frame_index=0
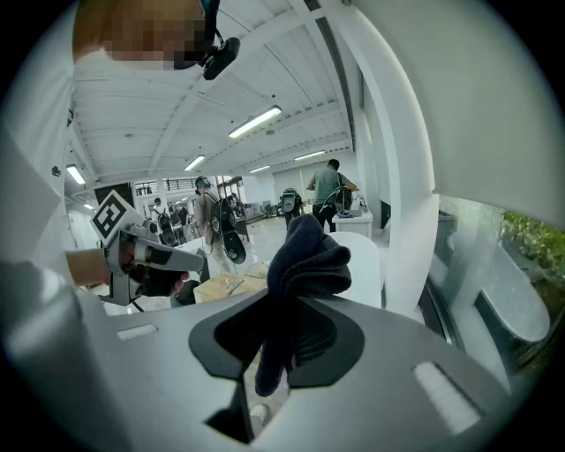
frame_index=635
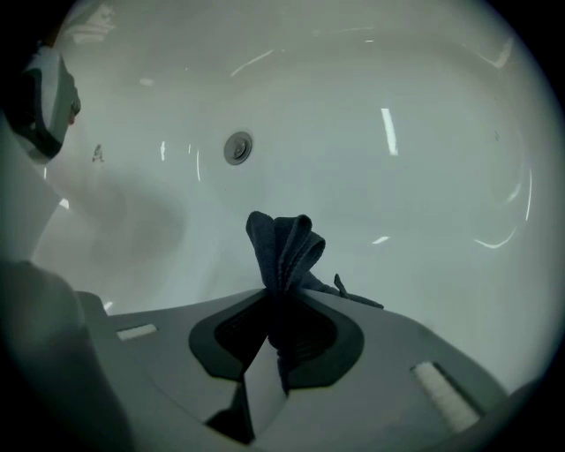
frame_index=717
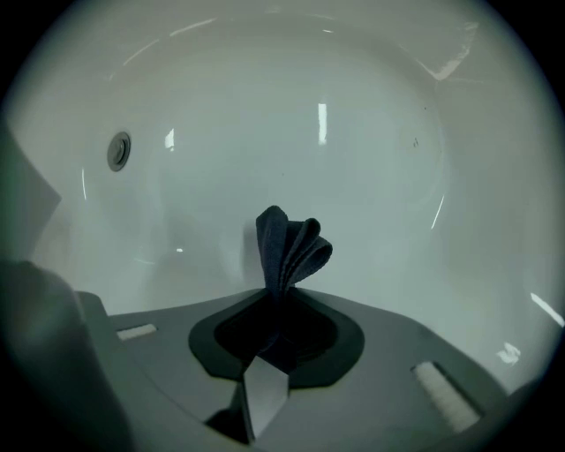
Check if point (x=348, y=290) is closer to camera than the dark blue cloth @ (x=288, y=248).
No.
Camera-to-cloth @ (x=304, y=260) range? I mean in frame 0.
0.10 metres.
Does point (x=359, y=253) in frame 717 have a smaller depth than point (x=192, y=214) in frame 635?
Yes.
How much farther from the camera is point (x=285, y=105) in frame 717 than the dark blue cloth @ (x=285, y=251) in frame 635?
0.04 metres.
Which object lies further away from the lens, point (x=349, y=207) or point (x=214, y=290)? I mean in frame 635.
Point (x=214, y=290).
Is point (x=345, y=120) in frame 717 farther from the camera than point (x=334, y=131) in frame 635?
No.
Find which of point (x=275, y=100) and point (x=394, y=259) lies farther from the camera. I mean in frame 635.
Point (x=275, y=100).
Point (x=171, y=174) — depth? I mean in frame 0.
3.61 metres.
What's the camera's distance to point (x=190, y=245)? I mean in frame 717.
0.16 metres.
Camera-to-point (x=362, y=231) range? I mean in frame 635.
0.17 metres.
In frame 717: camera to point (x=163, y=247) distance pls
0.16 metres.
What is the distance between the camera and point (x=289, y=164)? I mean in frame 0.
4.74 metres.
